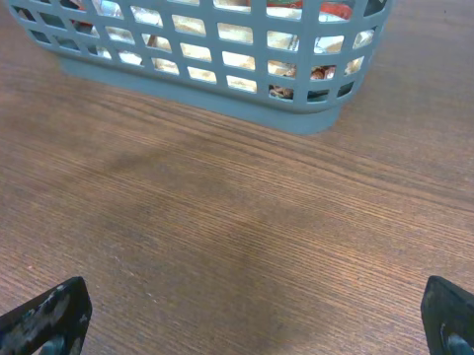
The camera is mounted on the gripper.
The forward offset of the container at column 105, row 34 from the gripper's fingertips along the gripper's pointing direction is 22.9 cm.
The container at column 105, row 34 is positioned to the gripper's left.
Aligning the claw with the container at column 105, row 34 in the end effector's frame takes 13.5 cm left and 6.9 cm up.
